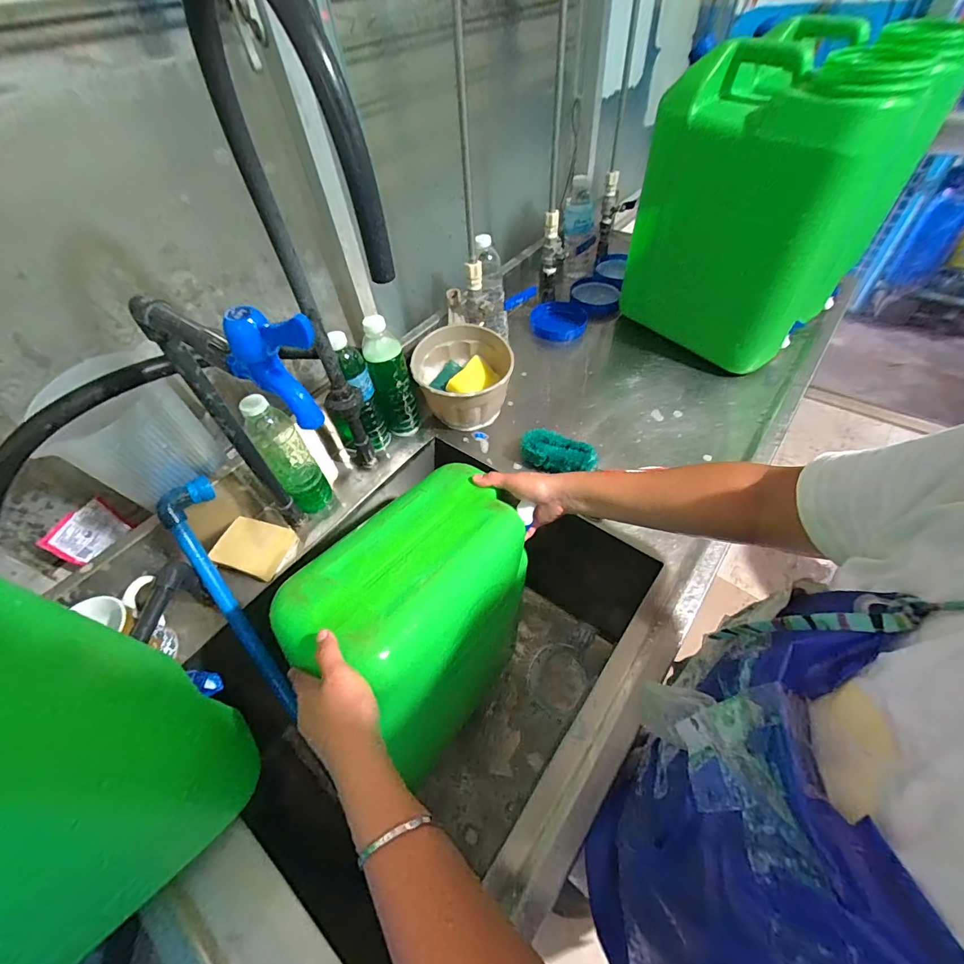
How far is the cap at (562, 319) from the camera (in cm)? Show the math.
Edge pixels: (529, 321), (587, 321)
Actual span ≈ 12.7 cm
Apparent span = 587 - 529 = 58 px
Focal length ≈ 430 px
Depth = focal length * actual span / apparent span = 430 * 12.7 / 58 = 94.2 cm
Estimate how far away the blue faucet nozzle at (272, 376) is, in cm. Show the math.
Edge pixels: (301, 313), (302, 429)
Actual span ≈ 8.0 cm
Apparent span = sqrt((302 - 301)^2 + (429 - 313)^2) = 116 px
Depth = focal length * actual span / apparent span = 430 * 8.0 / 116 = 29.7 cm
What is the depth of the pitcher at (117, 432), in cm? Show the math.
Edge pixels: (58, 375), (152, 511)
Actual span ≈ 21.1 cm
Apparent span = sqrt((152 - 58)^2 + (511 - 375)^2) = 165 px
Depth = focal length * actual span / apparent span = 430 * 21.1 / 165 = 55.0 cm
